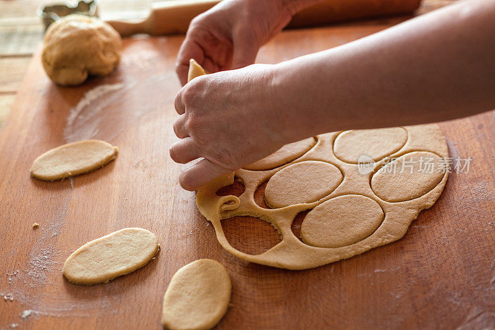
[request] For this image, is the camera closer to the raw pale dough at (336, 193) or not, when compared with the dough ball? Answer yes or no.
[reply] Yes.
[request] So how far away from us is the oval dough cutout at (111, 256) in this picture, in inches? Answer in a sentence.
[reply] Along the camera's viewing axis, the oval dough cutout at (111, 256) is 22.6 inches out.
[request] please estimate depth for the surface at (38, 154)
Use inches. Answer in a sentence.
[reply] The surface at (38, 154) has a depth from the camera of 27.0 inches.
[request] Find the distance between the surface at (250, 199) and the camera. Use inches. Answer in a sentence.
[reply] The camera is separated from the surface at (250, 199) by 24.2 inches.
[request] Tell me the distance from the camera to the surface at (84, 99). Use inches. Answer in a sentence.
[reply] The camera is separated from the surface at (84, 99) by 30.1 inches.
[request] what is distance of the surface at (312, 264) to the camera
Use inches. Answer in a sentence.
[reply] Measured from the camera, the surface at (312, 264) is 21.8 inches away.
